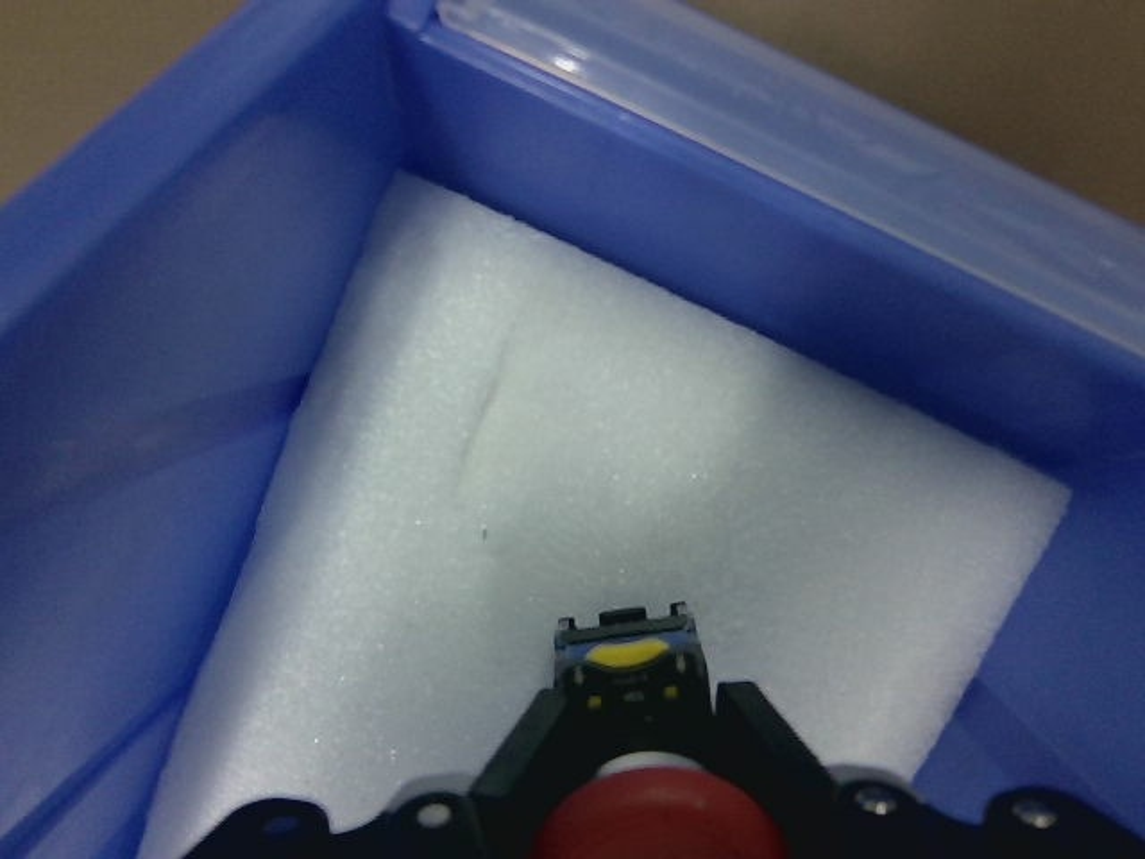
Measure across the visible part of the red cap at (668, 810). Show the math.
Physical size ≈ 2.8 cm
Endpoints: (557, 810), (761, 810)
Size in the image = 761 - 557 = 204 px
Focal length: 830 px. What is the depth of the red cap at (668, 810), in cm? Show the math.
Depth = focal length × physical size / size in the image = 830 × 2.8 / 204 = 11.4 cm
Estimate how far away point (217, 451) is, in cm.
16.1
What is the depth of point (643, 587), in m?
0.195
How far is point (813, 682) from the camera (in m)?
0.198
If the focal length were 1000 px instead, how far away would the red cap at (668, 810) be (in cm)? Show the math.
Depth = focal length × physical size / size in the image = 1000 × 2.8 / 204 = 13.7 cm
